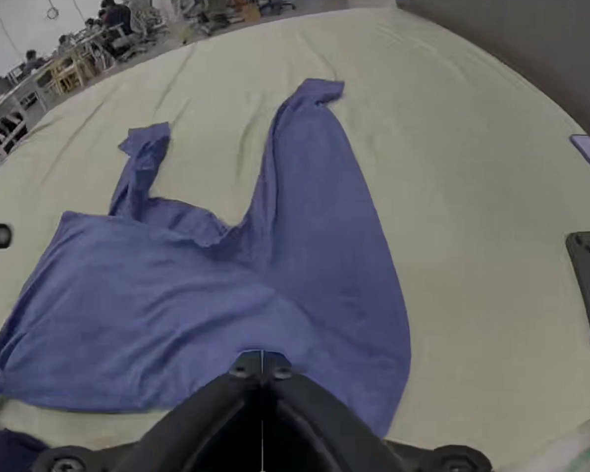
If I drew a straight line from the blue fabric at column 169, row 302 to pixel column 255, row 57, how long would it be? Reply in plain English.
Approximately 725 mm.
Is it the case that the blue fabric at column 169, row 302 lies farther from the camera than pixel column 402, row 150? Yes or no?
No
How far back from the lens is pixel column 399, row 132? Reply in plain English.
Estimated at 400 mm.
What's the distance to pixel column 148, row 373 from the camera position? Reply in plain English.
Around 238 mm.
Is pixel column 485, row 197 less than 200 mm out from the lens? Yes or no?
No
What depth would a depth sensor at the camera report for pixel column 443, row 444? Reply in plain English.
The depth is 177 mm.
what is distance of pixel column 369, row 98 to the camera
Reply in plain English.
I'd estimate 469 mm.
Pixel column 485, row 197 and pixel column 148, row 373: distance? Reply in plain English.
~440 mm
